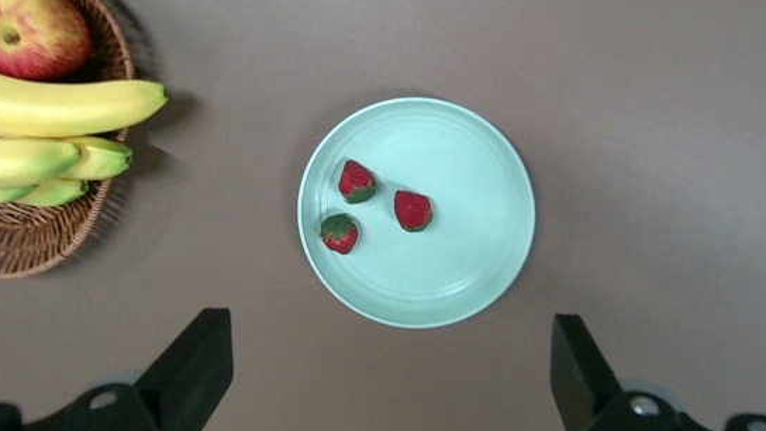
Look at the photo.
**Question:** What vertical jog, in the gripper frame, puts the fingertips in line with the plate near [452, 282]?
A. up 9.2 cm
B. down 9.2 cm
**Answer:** B.

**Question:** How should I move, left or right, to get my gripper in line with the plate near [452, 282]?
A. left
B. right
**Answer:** B.

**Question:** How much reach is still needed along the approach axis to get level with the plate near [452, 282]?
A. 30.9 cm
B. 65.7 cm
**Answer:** A.

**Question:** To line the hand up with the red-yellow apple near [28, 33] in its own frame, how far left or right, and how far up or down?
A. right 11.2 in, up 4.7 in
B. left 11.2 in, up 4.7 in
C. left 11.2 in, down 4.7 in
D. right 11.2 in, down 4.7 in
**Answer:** B.

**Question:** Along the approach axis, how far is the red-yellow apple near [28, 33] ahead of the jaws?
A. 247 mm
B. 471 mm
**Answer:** A.

